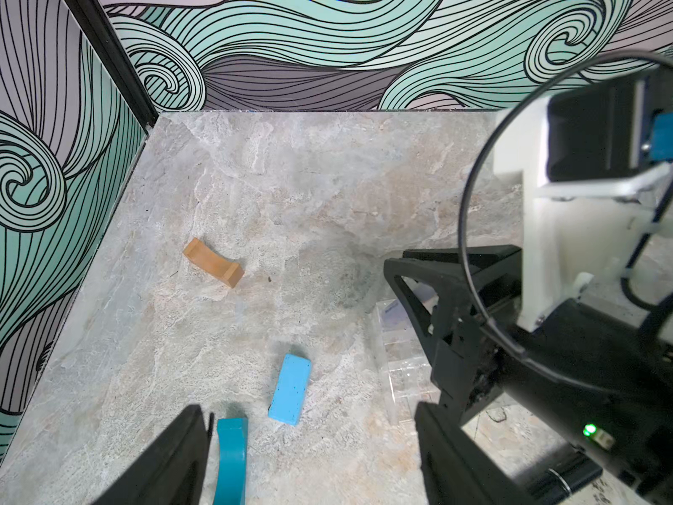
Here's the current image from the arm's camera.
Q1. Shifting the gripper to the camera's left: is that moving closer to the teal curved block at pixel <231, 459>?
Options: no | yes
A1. yes

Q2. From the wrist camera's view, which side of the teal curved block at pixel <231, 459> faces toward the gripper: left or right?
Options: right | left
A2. right

